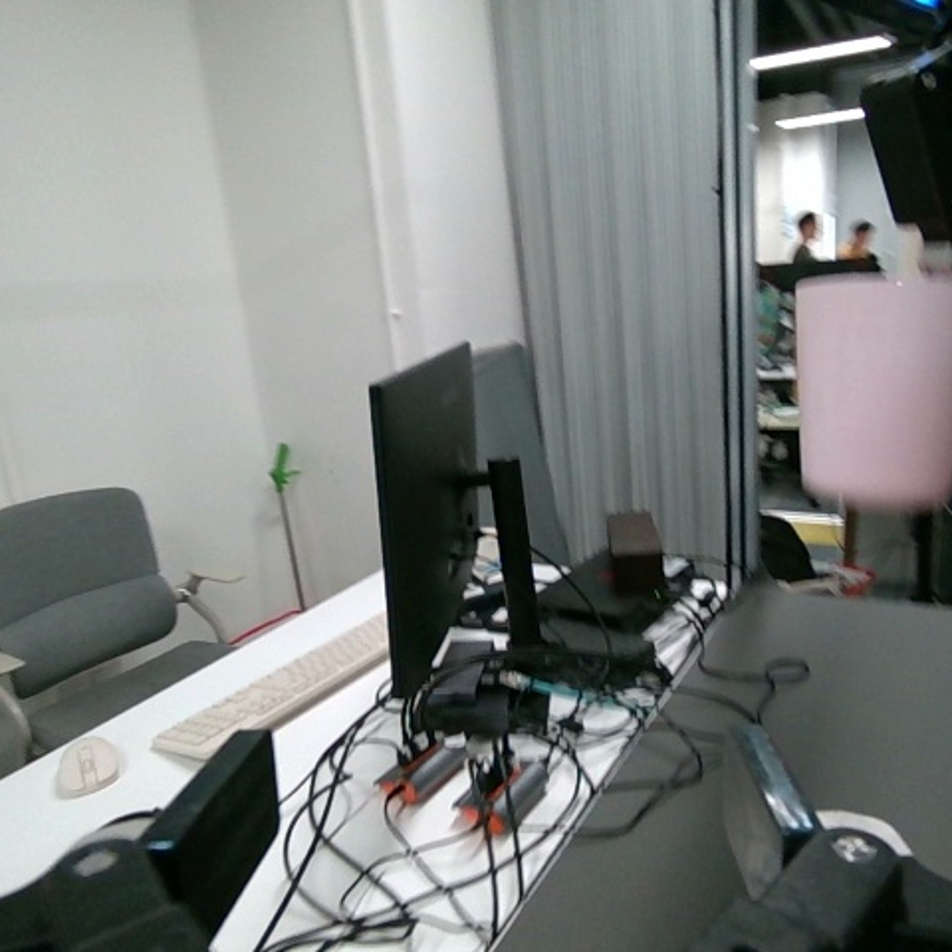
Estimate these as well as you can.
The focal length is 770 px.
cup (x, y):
(889, 387)
